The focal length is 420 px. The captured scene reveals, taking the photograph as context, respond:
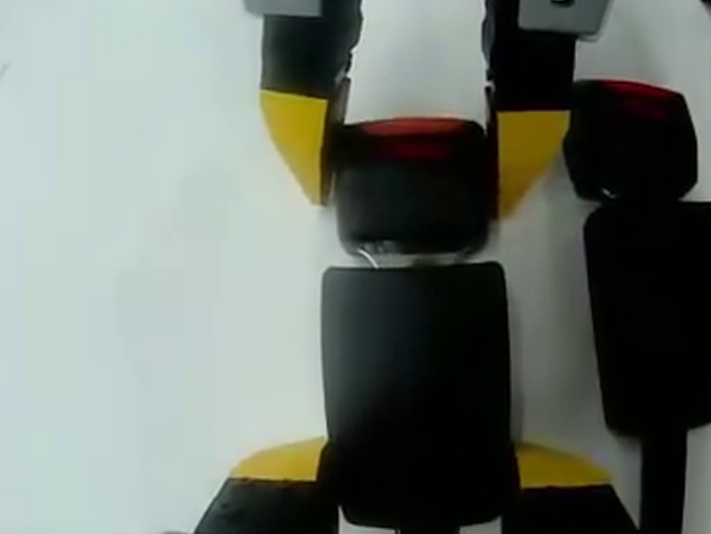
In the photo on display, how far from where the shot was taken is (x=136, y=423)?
13.4 cm

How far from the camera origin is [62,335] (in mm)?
148

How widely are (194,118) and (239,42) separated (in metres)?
0.048

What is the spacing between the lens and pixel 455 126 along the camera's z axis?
0.420ft

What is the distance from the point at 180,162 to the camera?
0.543 ft

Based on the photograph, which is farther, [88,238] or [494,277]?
[88,238]

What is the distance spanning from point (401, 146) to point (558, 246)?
6.4 centimetres

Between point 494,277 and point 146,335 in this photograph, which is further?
point 146,335

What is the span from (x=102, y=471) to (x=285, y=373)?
8.9cm

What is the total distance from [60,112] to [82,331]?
5.39 inches

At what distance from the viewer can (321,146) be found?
0.124 metres

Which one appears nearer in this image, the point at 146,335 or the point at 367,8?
the point at 146,335

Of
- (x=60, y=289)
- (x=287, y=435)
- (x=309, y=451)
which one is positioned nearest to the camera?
(x=309, y=451)

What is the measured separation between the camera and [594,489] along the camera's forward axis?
70mm

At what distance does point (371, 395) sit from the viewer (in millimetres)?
100

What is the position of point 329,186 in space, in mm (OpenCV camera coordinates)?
(-9, -28, 144)

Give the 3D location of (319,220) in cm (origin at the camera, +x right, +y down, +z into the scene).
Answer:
(-1.3, -1.6, 14.9)

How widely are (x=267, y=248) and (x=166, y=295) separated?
4.4 cm

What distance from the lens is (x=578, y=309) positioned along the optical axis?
0.128 meters

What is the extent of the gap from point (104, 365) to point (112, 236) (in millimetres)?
54

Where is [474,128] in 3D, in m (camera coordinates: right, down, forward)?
(0.038, -0.045, 0.128)

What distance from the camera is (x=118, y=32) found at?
20.7 cm

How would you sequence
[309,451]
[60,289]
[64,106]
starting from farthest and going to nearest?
[64,106] → [60,289] → [309,451]
